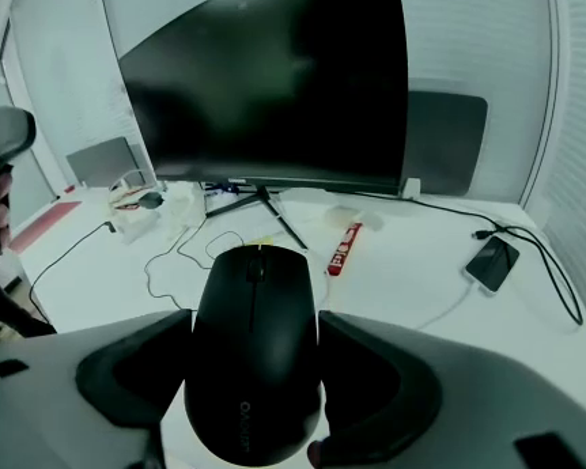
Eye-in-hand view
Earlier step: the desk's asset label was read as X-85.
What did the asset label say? The asset label said X-85.
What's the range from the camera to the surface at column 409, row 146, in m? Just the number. 0.412
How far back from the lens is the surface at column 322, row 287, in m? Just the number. 0.327
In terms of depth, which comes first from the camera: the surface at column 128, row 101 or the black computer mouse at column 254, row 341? black computer mouse at column 254, row 341
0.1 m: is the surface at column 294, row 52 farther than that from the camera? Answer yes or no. yes
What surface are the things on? They are on a white desk or table.
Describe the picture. A gripper holds a black Lenovo mouse above a white desk with a curved monitor, a phone, a red packet and several cables on it.
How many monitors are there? There is one monitor.
